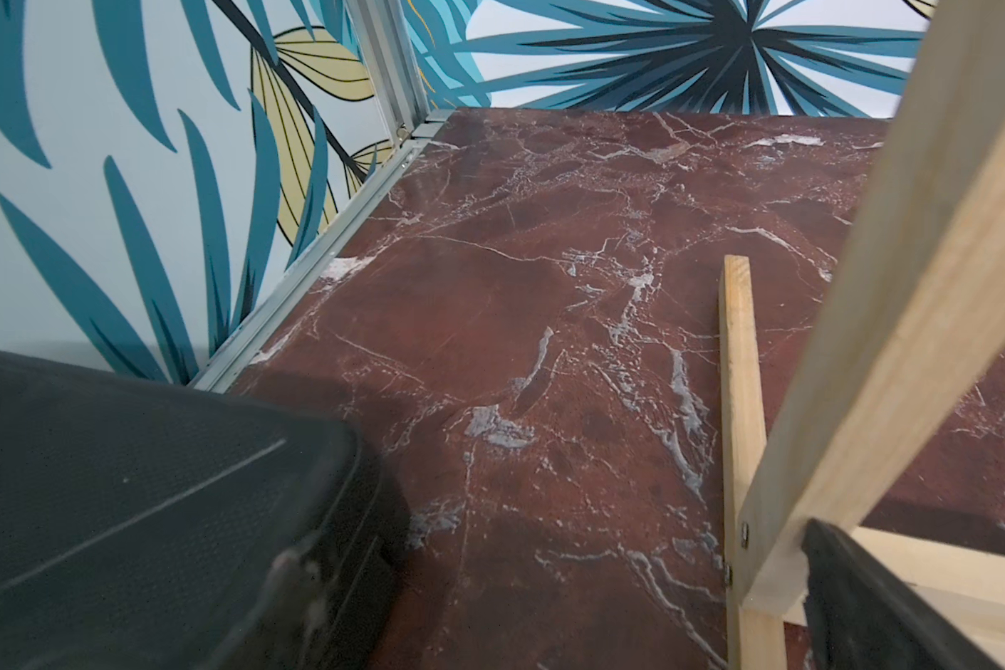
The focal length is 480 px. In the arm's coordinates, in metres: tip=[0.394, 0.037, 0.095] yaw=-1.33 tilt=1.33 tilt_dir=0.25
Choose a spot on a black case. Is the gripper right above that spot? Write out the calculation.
Black case: at (148, 540)
Going straight down, the gripper lands at: (582, 665)
Gap right in the picture ~ -0.111 m
Gap up in the picture ~ 0.013 m
Picture right, in the arm's axes = (cos(yaw), sin(yaw)) = (cos(-1.33), sin(-1.33)) = (0.238, -0.971)
Picture up, in the arm's axes = (-sin(yaw), cos(yaw)) = (0.971, 0.238)
Move = gap right * picture right + gap up * picture up = -0.111 * (0.238, -0.971) + 0.013 * (0.971, 0.238) = (-0.014, 0.111) m
Target = tip + move = (0.394, 0.037) + (-0.014, 0.111) = (0.380, 0.148) m
Length of the move = sqrt((-0.014)**2 + 0.111**2) = 0.112 m
Lined up (within 0.02 m)? 0.112 >= 0.02, so no
